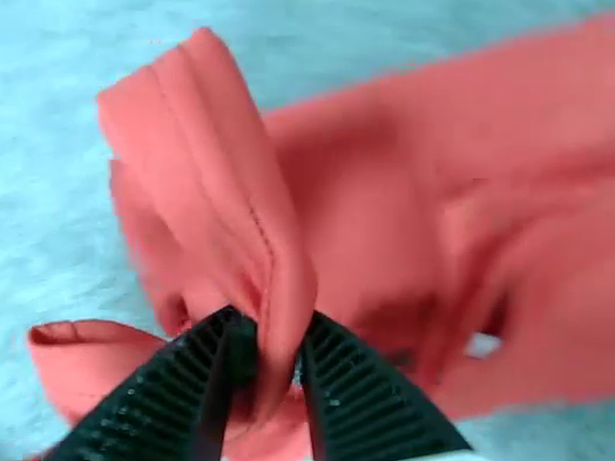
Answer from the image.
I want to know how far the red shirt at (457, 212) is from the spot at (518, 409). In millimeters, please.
77
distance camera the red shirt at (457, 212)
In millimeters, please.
163
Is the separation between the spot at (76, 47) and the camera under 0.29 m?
Yep
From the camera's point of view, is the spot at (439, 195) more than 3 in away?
Yep
